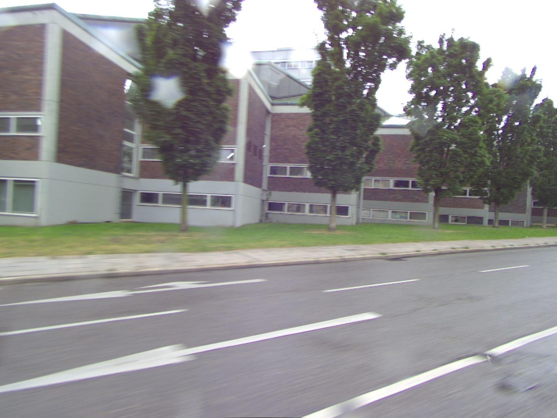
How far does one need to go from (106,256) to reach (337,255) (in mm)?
6969

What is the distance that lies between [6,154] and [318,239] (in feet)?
49.4

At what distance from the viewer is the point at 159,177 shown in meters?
22.1

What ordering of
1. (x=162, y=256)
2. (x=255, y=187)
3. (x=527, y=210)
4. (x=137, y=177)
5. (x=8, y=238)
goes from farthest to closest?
(x=527, y=210)
(x=255, y=187)
(x=137, y=177)
(x=8, y=238)
(x=162, y=256)

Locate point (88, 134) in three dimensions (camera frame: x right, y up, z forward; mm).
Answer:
(-10184, 3803, 17982)

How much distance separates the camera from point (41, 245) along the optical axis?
30.9ft

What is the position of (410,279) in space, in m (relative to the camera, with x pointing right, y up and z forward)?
(2.98, -1.53, 7.85)

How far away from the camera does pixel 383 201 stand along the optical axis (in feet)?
109

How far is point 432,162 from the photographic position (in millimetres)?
25448

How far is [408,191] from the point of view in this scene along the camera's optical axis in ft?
108

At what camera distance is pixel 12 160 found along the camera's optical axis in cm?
1564

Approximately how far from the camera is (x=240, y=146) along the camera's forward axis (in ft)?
68.8

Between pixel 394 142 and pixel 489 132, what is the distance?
7.86 metres

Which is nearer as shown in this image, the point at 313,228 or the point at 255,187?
the point at 313,228

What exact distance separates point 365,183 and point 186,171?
875 inches

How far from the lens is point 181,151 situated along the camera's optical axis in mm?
14587

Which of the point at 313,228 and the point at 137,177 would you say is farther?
the point at 137,177

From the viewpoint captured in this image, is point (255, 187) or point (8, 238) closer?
point (8, 238)

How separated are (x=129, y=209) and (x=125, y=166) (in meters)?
2.78

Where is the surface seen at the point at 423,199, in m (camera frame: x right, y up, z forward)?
(13.49, 0.83, 32.56)

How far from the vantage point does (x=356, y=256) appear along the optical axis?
39.3 ft

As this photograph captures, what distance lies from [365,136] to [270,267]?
41.5 ft

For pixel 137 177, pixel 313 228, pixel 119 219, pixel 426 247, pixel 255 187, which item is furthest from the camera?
pixel 255 187
